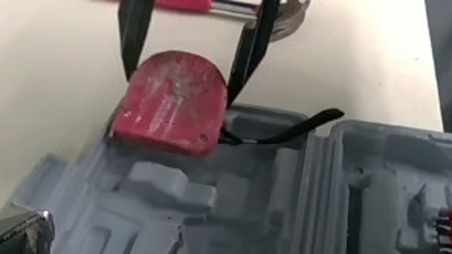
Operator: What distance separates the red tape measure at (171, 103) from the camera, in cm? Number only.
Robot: 32.4
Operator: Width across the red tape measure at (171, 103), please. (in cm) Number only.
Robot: 5.5
